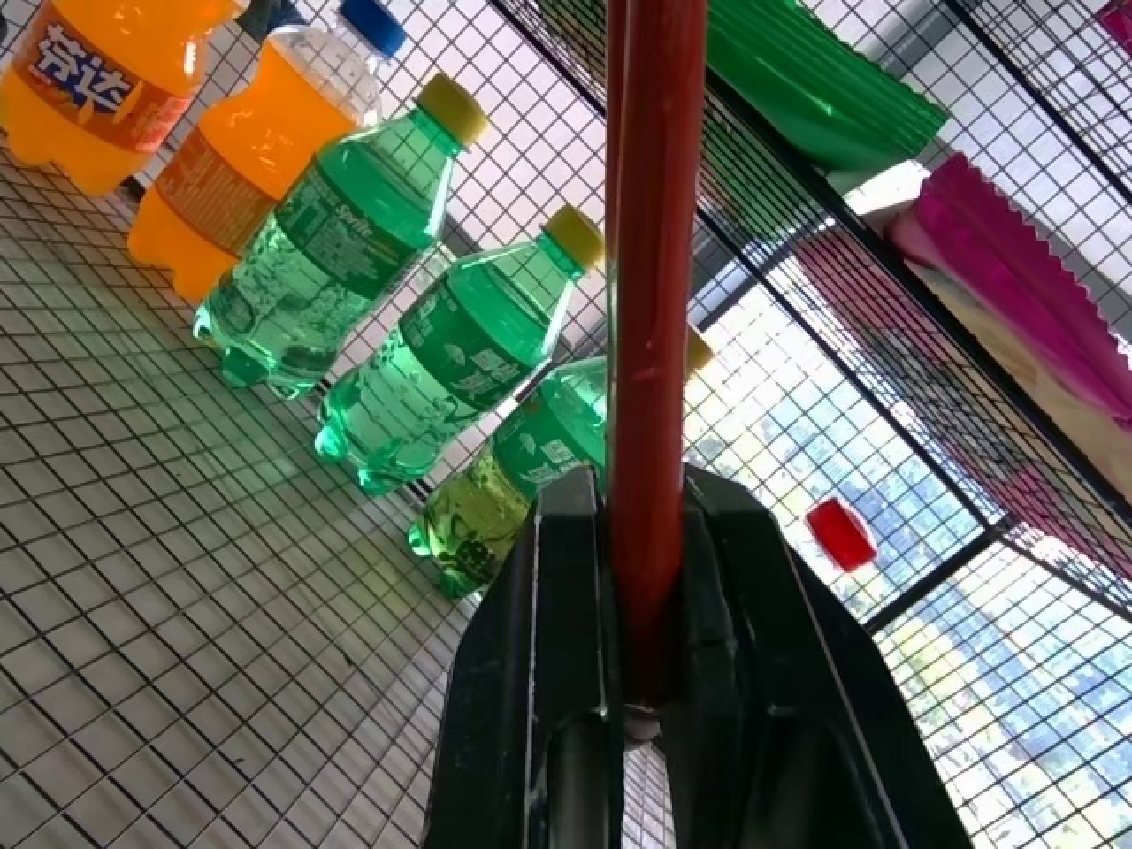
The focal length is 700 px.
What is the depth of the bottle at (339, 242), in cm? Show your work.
Real size ≈ 16.4 cm
Opposite edges: (226, 379), (465, 92)
Apparent size = √((465 − 226)² + (379 − 92)²) = 373 px
Depth = focal length × real size ÷ apparent size = 700 × 16.4 ÷ 373 = 30.8 cm
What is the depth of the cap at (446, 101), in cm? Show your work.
Real size ≈ 3.0 cm
Opposite edges: (426, 84), (482, 133)
Apparent size = √((482 − 426)² + (133 − 84)²) = 74 px
Depth = focal length × real size ÷ apparent size = 700 × 3.0 ÷ 74 = 28.4 cm
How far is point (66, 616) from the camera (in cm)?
17.8
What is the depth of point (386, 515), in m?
0.338
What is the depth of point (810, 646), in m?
0.063
